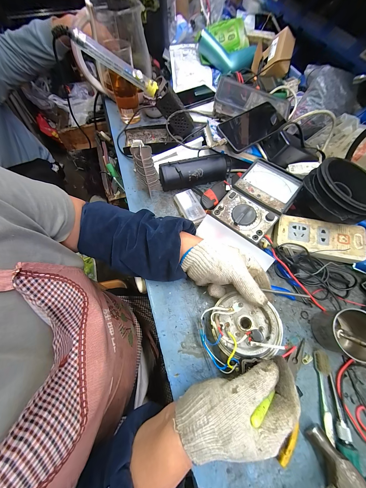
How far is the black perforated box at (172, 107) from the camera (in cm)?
39.8
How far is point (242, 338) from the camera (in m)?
0.245
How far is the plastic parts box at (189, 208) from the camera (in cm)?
38.7
